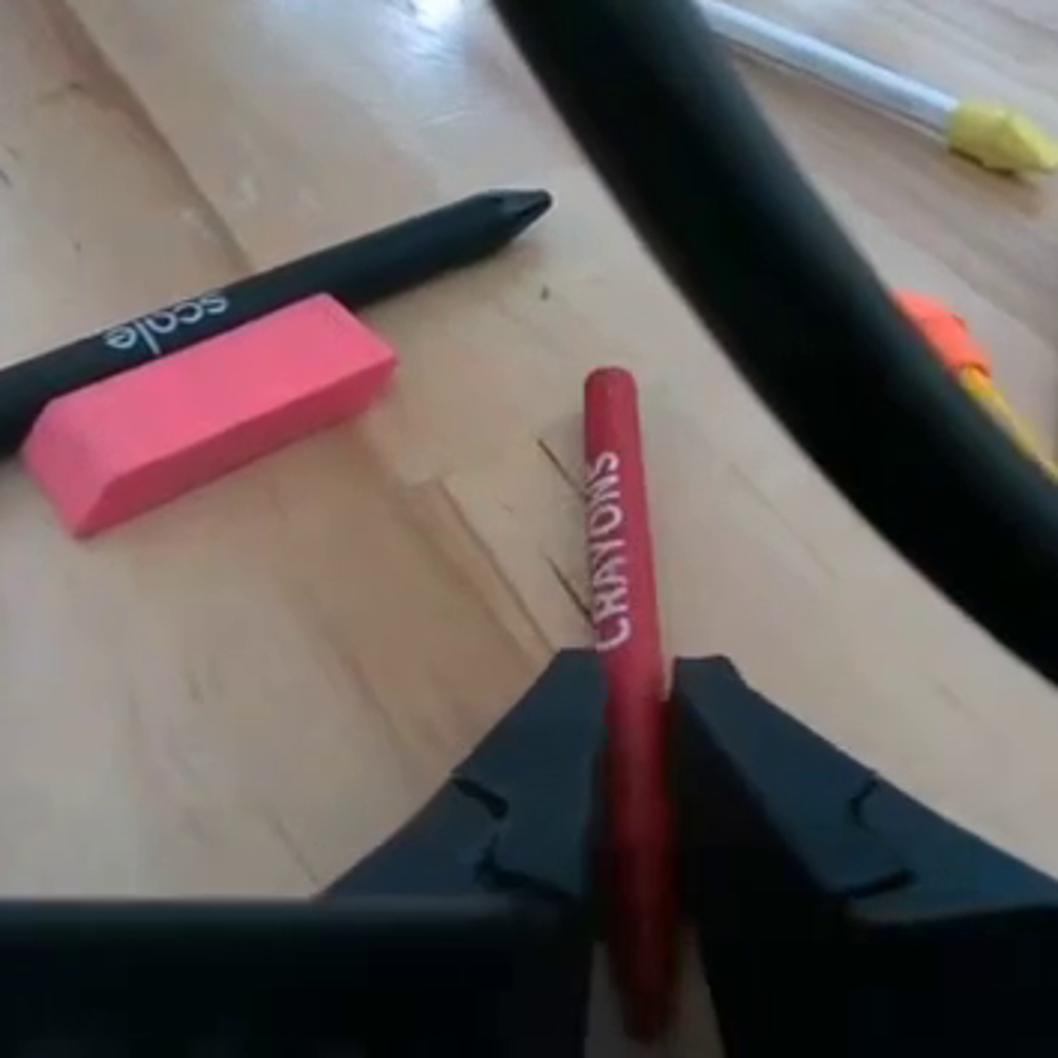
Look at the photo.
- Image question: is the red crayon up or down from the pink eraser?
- Down
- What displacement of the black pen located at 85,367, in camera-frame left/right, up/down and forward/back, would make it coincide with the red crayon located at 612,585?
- 0.07 metres right, then 0.03 metres down, then 0.01 metres back
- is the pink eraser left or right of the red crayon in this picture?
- Left
